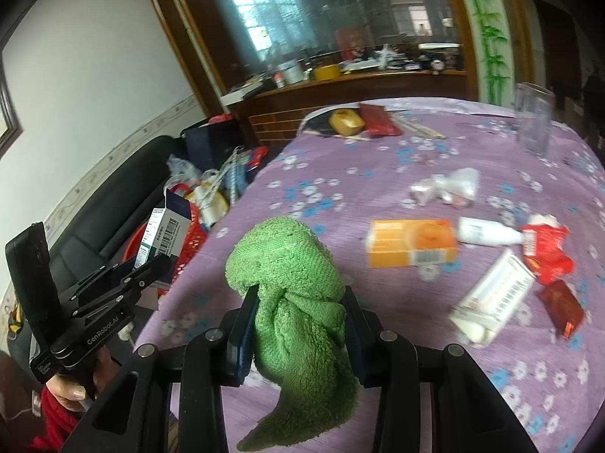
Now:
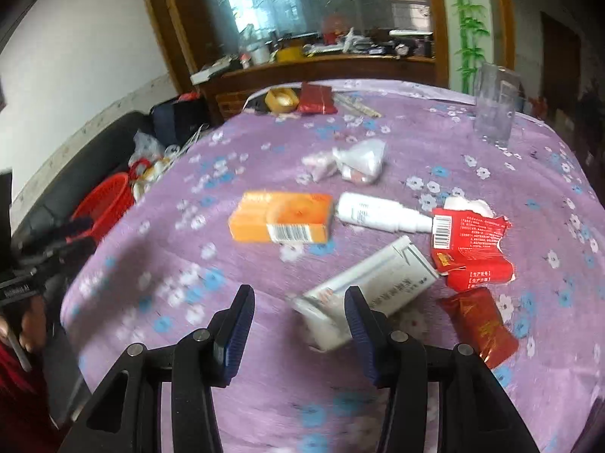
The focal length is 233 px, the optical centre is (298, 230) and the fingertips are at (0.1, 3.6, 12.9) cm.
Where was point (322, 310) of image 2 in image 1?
[474, 315]
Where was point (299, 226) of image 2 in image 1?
[436, 250]
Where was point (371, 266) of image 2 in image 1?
[495, 276]
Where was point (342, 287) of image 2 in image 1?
[480, 295]
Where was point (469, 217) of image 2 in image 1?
[544, 229]
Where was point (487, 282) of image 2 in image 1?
[560, 276]
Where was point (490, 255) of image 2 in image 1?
[558, 255]
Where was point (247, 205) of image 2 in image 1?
[381, 234]
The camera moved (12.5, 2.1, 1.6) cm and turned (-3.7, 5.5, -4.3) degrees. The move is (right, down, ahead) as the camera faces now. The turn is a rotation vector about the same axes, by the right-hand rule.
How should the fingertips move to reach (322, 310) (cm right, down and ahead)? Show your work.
Match in image 1: (474, 315)
Lens distortion: too large to triangulate
Depth by eye ≈ 16.6 cm
Right of the camera ≈ 1.8 cm
Down from the camera ≈ 6.0 cm
Offset = (right, down, depth) - fingertips = (1.8, 6.0, 16.6) - (0.1, 3.6, 12.9) = (1.7, 2.4, 3.7) cm
Between the fingers? no
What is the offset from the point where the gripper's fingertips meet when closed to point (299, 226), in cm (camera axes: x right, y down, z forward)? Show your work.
Match in image 1: (436, 250)
Lens distortion: too large to triangulate
Depth by eye ≈ 21.7 cm
Right of the camera = (x - centre x) · depth / focal length = (299 - 298) · 21.7 / 233 = 0.1 cm
Down from the camera = (y - centre y) · depth / focal length = (226 - 230) · 21.7 / 233 = -0.4 cm
Offset = (right, down, depth) - fingertips = (0.1, -0.4, 21.7) - (0.1, 3.6, 12.9) = (0.0, -4.0, 8.8) cm
Between the fingers? no
